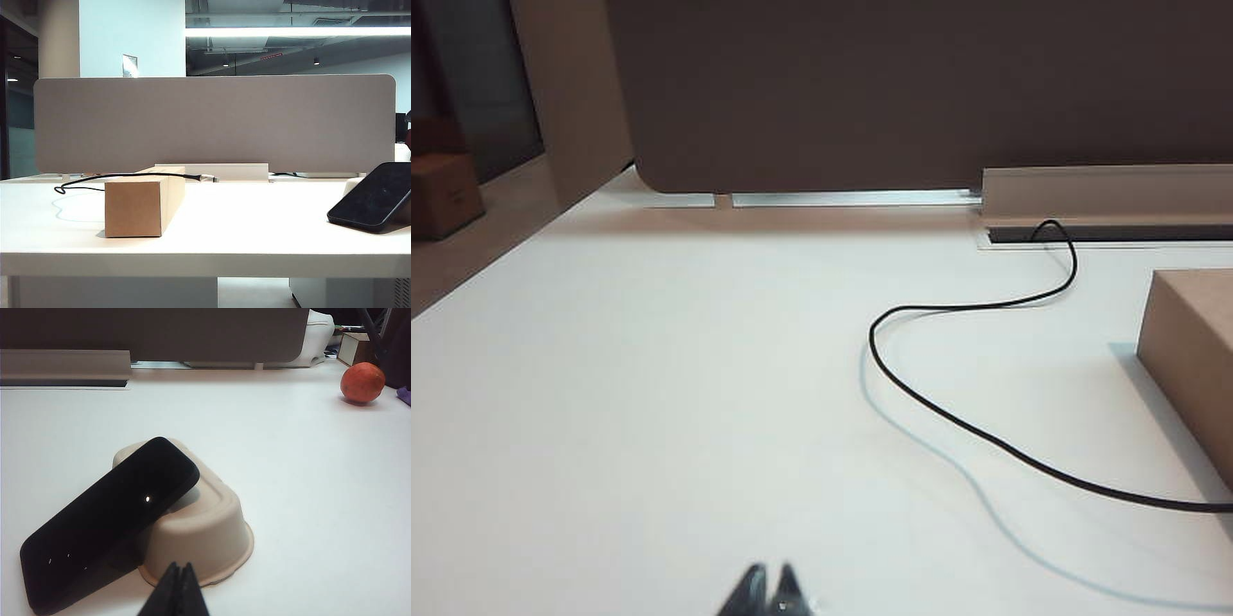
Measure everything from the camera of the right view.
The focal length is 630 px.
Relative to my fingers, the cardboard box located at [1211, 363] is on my right.
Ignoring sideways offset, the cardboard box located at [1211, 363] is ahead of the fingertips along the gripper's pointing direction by 23.8 cm.
